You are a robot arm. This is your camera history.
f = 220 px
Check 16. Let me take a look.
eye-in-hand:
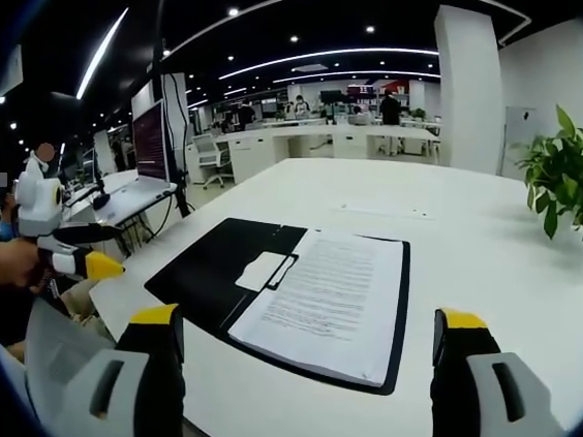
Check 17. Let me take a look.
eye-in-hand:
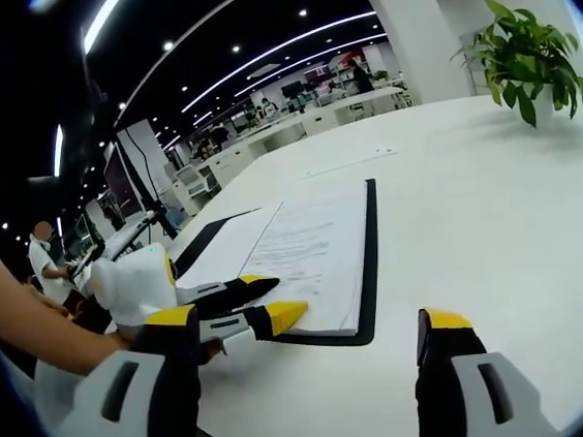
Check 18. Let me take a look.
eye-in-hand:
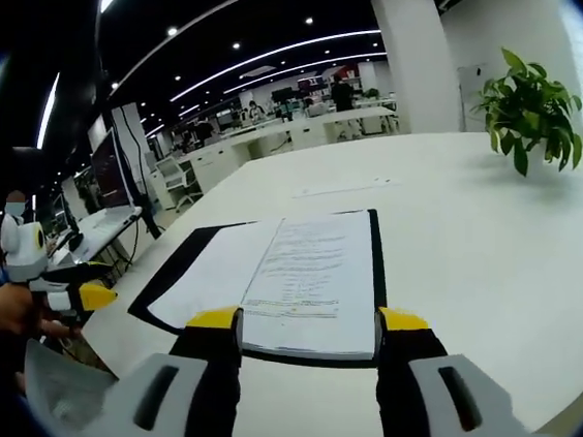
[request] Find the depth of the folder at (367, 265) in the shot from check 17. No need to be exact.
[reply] About 0.2 m.
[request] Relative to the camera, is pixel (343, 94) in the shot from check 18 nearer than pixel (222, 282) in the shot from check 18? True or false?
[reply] False.
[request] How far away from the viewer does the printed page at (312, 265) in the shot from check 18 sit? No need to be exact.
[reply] About 0.3 m.
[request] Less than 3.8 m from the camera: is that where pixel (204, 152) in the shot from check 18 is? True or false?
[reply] True.
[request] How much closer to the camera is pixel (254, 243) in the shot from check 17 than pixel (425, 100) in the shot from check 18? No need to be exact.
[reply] 1.6 m.
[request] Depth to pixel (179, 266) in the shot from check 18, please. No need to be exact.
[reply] About 0.4 m.
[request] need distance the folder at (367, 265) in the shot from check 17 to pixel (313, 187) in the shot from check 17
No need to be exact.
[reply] About 0.3 m.
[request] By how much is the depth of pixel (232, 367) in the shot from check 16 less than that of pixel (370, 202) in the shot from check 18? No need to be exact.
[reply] 0.2 m.
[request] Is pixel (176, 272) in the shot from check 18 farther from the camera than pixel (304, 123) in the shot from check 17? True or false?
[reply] False.
